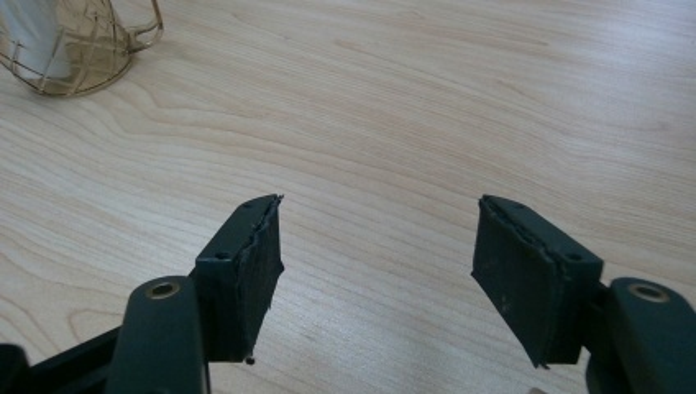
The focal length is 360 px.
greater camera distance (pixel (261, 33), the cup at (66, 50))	Pixel (261, 33).
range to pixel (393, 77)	9.2 in.
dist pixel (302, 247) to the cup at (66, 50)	7.6 in.
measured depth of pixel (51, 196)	7.2 in.
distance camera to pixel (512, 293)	3.3 in.
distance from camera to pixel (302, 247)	6.5 in.
